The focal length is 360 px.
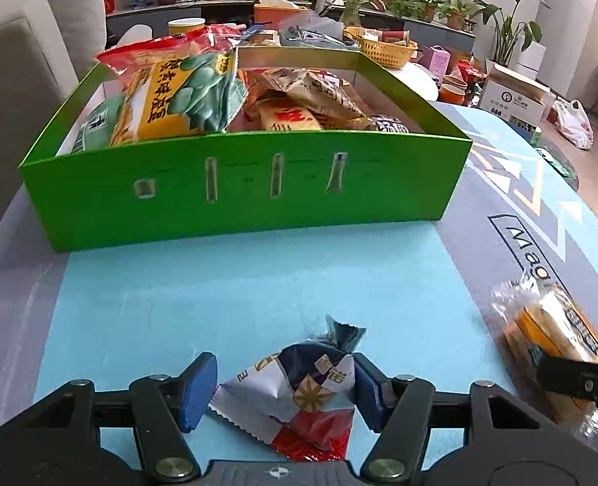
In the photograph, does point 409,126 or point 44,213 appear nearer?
point 44,213

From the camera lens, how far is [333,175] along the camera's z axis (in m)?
0.206

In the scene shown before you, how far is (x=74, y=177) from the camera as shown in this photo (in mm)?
163

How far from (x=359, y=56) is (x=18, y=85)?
0.383 metres

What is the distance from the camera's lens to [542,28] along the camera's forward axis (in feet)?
8.068

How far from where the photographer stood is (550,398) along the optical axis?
147 mm

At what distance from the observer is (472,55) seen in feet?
7.486

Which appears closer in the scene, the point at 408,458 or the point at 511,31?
the point at 408,458

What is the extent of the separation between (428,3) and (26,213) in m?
2.700

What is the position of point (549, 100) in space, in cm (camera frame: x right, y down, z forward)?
(193.1, -114.3, 214.2)

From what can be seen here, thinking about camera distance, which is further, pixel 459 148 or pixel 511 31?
pixel 511 31

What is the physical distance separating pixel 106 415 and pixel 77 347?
0.304 ft

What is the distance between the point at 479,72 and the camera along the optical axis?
2.935 ft

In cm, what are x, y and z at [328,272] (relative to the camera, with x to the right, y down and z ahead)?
(1.7, 1.7, 20.5)

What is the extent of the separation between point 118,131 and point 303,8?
1.144m

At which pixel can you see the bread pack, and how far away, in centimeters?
(555, 335), 15.0 centimeters

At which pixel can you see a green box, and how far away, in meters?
(240, 185), 0.197 meters

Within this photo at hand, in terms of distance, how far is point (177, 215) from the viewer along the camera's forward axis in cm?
20.0

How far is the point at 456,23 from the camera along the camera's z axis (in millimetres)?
2160
